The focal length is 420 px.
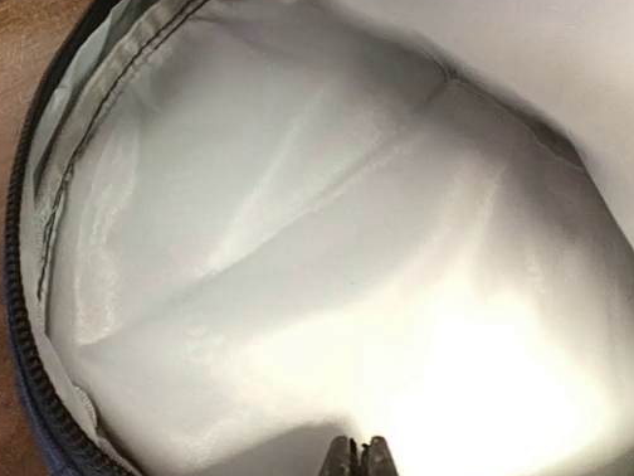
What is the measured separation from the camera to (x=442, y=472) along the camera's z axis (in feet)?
0.347

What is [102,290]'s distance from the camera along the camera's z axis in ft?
0.368

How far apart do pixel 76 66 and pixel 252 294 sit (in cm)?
10.2

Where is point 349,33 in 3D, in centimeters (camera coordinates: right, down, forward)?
(1.2, -8.4, 15.9)

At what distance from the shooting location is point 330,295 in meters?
0.122

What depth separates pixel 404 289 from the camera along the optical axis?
126 millimetres

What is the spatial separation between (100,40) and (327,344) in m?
0.132

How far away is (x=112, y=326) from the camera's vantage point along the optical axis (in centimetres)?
10.9

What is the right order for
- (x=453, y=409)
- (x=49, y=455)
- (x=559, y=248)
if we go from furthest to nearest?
(x=559, y=248) > (x=453, y=409) > (x=49, y=455)

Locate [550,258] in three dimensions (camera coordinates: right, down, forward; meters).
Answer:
(0.088, 0.008, 0.143)

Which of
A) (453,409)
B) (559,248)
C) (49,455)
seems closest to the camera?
(49,455)

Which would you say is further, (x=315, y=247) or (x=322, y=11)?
(x=322, y=11)

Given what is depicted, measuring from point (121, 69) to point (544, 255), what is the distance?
0.172 meters

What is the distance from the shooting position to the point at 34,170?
11.4 cm

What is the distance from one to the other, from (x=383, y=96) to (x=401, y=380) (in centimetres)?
10.2

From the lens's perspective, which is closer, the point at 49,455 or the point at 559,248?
the point at 49,455

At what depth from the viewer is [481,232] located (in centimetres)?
13.9

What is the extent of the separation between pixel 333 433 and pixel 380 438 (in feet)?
0.070

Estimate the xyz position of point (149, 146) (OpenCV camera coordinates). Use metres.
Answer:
(-0.056, -0.030, 0.131)

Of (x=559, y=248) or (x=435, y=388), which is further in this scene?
(x=559, y=248)

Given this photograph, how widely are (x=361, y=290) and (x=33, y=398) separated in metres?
0.095

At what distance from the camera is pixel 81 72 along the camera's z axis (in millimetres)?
128

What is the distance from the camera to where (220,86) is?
142mm
